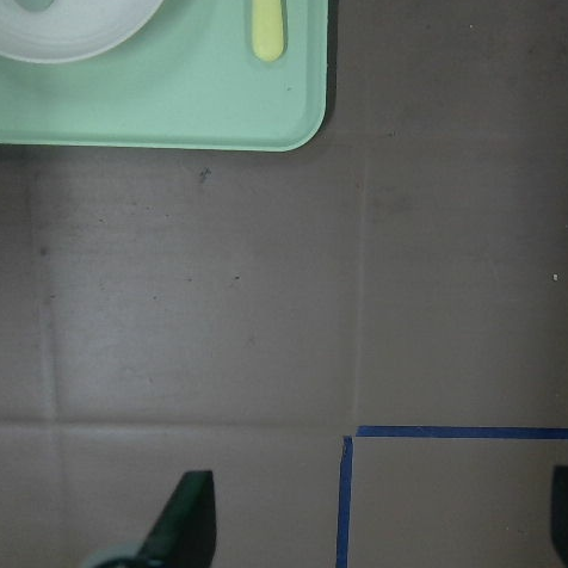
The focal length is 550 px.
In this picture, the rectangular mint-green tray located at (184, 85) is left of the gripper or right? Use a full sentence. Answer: Relative to the end effector, the rectangular mint-green tray located at (184, 85) falls on the left.
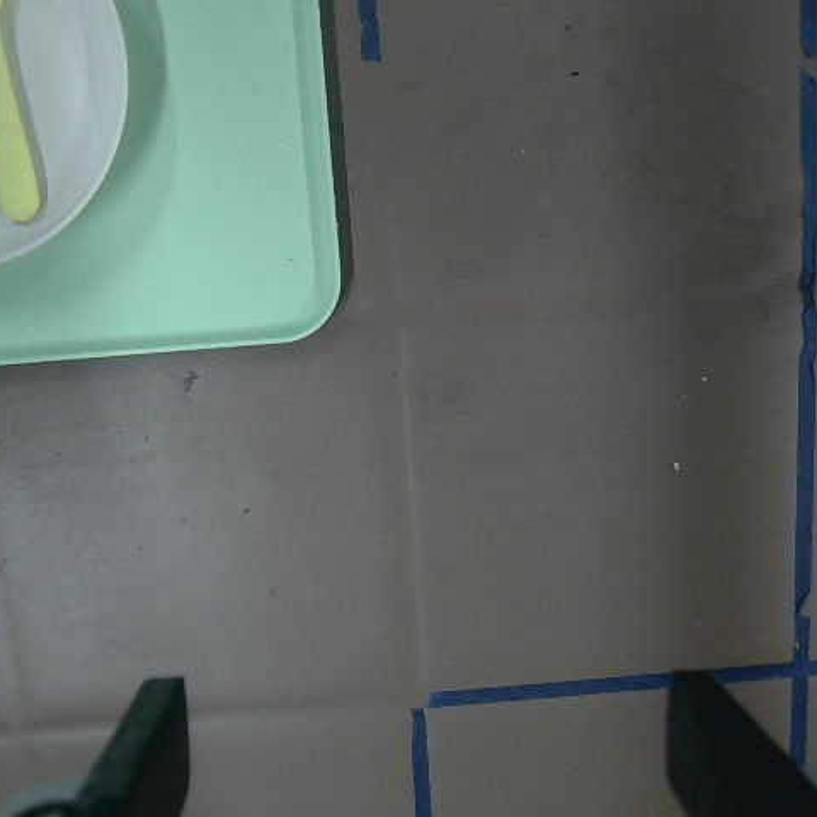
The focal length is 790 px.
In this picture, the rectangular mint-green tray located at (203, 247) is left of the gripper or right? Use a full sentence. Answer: Relative to the end effector, the rectangular mint-green tray located at (203, 247) falls on the left.
